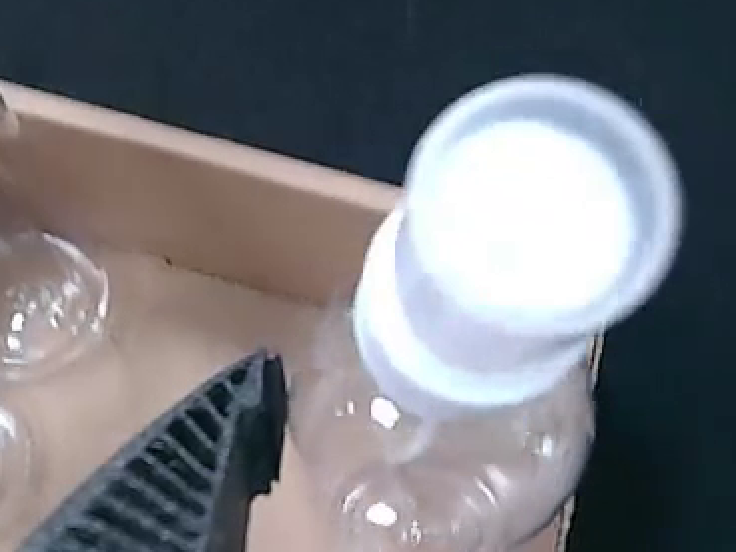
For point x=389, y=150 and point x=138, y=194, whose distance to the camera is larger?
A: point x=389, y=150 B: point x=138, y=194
A
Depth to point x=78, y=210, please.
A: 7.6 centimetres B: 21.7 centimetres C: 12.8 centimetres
B
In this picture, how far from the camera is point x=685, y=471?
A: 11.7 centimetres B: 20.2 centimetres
B
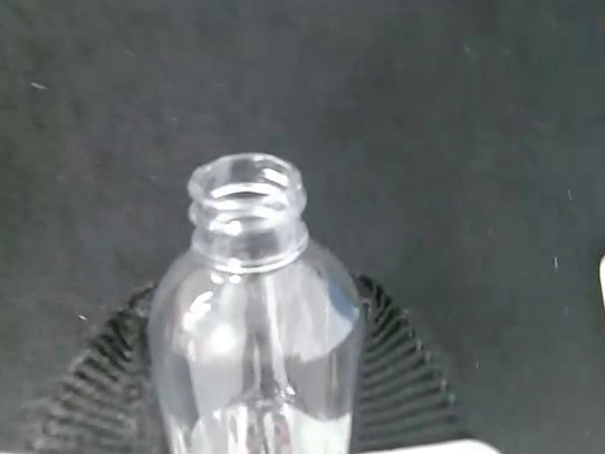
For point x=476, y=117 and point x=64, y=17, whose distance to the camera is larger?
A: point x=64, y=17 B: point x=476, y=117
B
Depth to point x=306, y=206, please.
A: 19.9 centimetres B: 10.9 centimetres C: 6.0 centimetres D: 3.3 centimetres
A
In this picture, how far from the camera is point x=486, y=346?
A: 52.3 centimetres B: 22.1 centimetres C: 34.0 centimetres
B
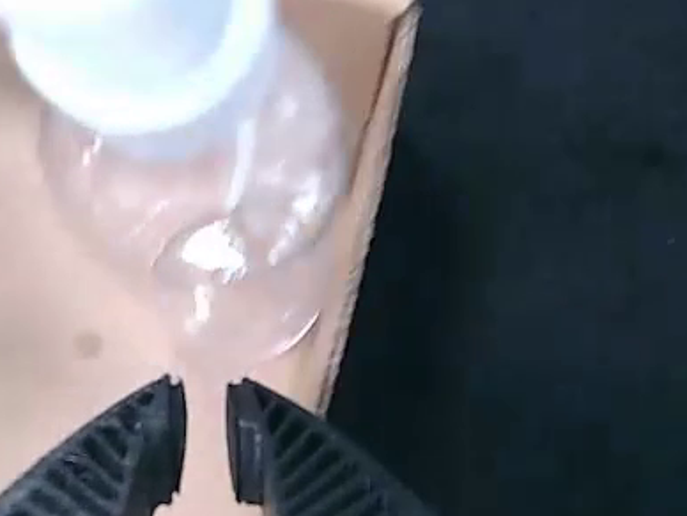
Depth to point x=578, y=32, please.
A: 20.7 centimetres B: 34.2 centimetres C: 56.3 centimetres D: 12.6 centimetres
A
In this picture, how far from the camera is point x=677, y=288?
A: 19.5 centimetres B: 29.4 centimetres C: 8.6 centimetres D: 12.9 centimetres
A
